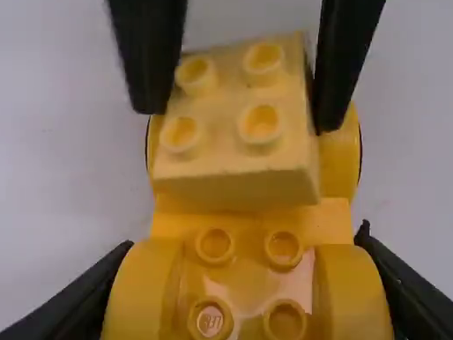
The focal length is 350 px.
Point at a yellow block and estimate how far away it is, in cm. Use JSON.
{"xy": [236, 149], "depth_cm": 6.8}
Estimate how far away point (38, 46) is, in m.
0.15
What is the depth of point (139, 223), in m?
0.11
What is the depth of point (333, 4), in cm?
6.3
